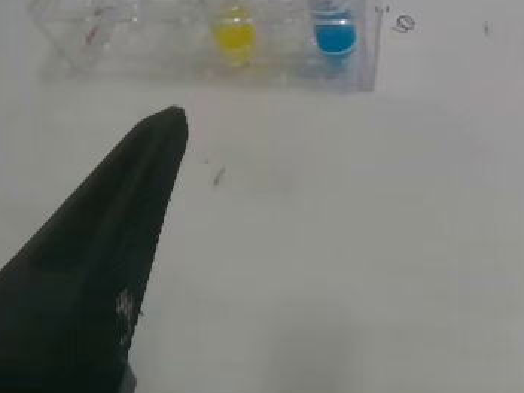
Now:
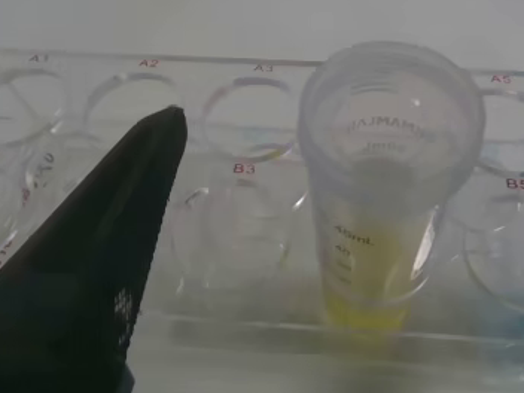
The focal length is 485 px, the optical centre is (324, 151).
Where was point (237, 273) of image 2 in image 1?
[192, 54]
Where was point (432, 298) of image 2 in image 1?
[279, 59]
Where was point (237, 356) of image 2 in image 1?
[189, 85]
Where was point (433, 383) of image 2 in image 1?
[273, 92]
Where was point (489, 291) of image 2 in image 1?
[305, 55]
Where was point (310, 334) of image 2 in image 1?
[222, 76]
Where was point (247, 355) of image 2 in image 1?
[193, 84]
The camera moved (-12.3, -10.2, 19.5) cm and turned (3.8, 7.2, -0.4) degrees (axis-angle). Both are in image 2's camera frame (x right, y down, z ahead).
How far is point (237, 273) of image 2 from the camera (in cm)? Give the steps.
Same point in image 1: (192, 54)
Lens distortion: small
With the camera's turn undone = (192, 54) rotated by (-3.8, -7.2, 0.4) degrees = (126, 82)
Disparity in y = 82 - 273 = -191 px
Pixels from centre = 82 - 151 = -69 px
Depth = (focal length * move down - pixels from centre * move ahead) / disparity = (485 * (-10.2) - (-69) * 19.5) / (-191) = (-4947 - (-1345.5)) / (-191) = -3601.5 / (-191) = 18.9 cm
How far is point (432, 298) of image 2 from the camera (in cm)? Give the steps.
Same point in image 1: (279, 59)
Lens distortion: small
With the camera's turn undone = (279, 59) rotated by (-3.8, -7.2, 0.4) degrees = (218, 90)
Disparity in x = 218 - 432 = -214 px
Pixels from centre = 218 - 324 = -106 px
Depth = (focal length * move right - pixels from centre * move ahead) / disparity = (485 * (-12.3) - (-106) * 19.5) / (-214) = (-5965.5 - (-2067)) / (-214) = -3898.5 / (-214) = 18.2 cm
